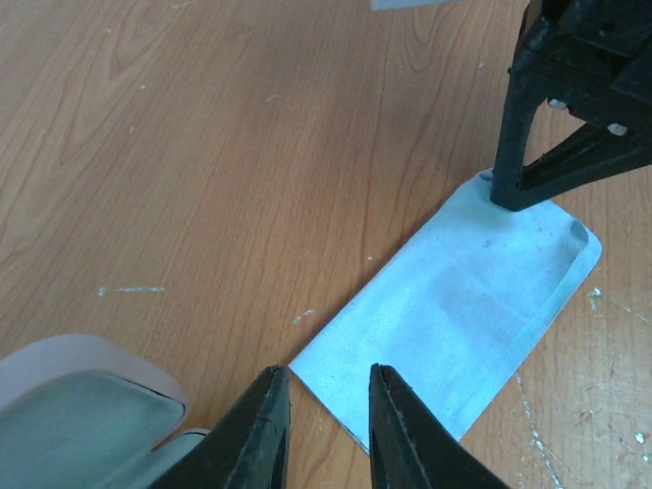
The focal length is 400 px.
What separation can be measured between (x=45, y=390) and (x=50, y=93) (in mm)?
238

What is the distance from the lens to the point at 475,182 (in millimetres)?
199

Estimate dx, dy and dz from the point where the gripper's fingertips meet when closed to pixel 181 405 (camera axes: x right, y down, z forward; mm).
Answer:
(-51, 21, 44)

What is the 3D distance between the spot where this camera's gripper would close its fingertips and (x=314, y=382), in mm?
72

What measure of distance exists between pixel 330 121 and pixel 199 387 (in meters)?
0.155

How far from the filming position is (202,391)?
168 millimetres

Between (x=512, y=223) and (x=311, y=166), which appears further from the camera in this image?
(x=311, y=166)

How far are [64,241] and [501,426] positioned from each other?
0.733ft

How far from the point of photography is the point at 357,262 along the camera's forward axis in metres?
0.189

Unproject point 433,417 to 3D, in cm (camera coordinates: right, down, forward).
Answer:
(1.9, 2.9, 6.7)

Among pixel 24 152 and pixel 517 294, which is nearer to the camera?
pixel 517 294

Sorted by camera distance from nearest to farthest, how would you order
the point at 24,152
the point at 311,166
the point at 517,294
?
1. the point at 517,294
2. the point at 311,166
3. the point at 24,152

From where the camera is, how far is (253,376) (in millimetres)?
169

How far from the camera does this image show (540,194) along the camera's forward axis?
0.175 meters

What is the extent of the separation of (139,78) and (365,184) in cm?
16.9

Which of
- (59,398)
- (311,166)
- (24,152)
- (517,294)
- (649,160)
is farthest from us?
(24,152)

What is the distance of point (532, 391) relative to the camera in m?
0.158

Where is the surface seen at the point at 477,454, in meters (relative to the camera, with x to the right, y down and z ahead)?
(0.059, 0.079, 0.150)

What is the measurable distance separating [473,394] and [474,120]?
0.145 metres

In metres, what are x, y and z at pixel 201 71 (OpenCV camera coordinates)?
(-0.078, -0.112, 0.256)

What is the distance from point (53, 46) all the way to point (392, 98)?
0.242 metres

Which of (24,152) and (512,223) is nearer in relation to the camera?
(512,223)

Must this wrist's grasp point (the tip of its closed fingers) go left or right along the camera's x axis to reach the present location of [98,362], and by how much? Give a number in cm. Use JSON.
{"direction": "left", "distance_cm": 6.1}

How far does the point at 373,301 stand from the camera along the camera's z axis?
177mm

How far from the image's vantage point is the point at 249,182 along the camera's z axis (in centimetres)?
21.4

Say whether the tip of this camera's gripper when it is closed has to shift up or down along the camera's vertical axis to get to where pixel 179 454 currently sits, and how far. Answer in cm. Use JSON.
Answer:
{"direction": "down", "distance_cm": 4.2}

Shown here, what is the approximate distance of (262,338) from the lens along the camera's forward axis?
17.6 cm
